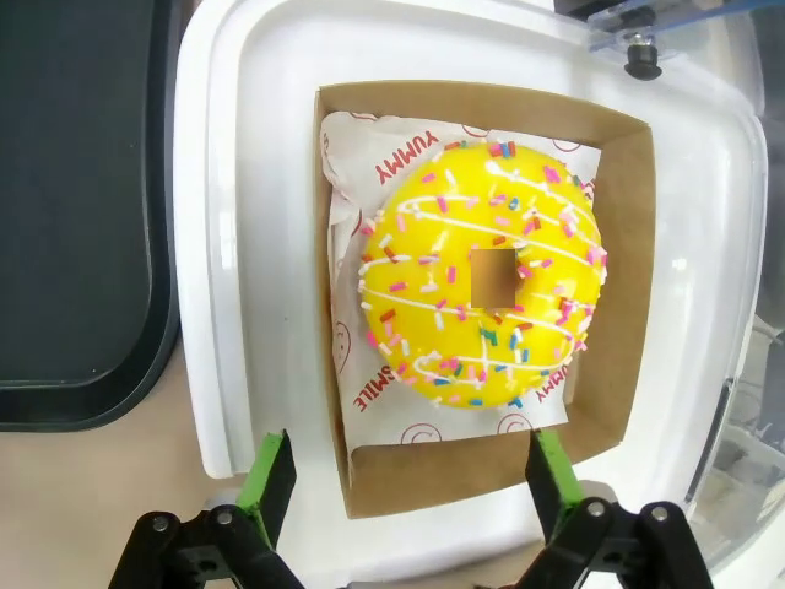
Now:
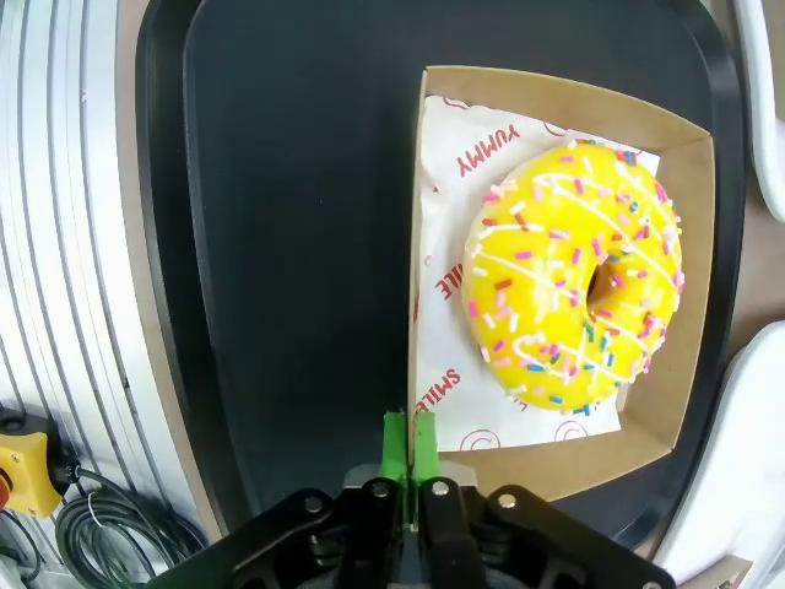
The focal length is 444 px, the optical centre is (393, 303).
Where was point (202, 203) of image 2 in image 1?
out of view
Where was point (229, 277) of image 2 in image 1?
out of view
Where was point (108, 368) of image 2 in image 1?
out of view
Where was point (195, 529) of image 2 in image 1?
out of view
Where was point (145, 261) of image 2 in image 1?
out of view
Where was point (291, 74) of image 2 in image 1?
out of view
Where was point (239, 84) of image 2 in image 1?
out of view
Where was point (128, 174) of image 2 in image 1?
out of view
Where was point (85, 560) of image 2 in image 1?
out of view
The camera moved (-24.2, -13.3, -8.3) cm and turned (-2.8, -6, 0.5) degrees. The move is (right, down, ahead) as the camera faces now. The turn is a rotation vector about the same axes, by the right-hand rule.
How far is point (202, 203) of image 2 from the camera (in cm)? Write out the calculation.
Match in image 1: out of view, so can't triangulate
Depth ~ 14.2 cm
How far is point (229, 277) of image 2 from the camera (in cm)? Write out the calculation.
Match in image 1: out of view, so can't triangulate
Depth ~ 15.0 cm
